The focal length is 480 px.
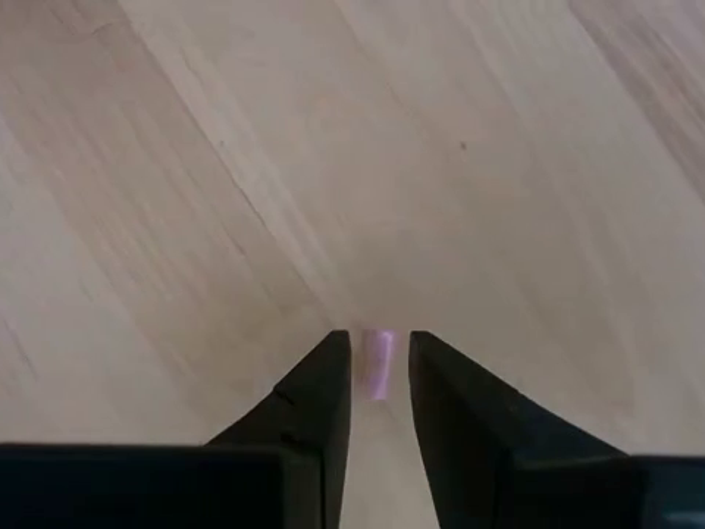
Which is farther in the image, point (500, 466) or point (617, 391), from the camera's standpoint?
point (617, 391)

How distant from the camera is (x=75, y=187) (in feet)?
0.46

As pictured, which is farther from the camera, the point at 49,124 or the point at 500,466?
the point at 49,124

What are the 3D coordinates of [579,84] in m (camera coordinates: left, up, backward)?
(-0.059, 0.047, -0.126)

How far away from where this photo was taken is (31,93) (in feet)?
0.46

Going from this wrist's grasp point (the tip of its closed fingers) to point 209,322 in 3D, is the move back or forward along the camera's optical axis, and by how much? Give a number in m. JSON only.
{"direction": "forward", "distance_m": 0.028}

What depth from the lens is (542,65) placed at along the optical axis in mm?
126

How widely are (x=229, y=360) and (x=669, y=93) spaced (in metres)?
0.14

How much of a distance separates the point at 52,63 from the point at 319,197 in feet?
0.30

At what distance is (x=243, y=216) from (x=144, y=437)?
73 millimetres

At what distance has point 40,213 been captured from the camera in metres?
0.14

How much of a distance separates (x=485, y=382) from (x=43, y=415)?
13.5 centimetres

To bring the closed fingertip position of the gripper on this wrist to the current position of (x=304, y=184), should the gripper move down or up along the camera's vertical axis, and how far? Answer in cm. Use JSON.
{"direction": "up", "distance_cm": 4.3}

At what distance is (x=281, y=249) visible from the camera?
13.7 centimetres

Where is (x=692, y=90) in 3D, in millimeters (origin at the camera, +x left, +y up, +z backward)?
(-87, 44, -125)

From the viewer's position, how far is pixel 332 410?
0.07 m

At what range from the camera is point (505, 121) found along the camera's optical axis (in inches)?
5.06

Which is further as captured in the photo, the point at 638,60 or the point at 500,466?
the point at 638,60

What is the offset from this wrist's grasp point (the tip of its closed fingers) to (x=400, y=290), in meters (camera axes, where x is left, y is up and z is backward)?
(-0.008, 0.013, -0.025)

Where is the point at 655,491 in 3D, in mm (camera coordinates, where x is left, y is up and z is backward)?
(-23, -17, -37)

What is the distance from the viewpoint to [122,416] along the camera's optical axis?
0.14 metres

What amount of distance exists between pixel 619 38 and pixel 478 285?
7.3cm

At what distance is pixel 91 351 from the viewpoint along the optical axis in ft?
0.46

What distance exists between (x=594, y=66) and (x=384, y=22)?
2.20 inches

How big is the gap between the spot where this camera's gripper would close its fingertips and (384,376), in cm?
2.2
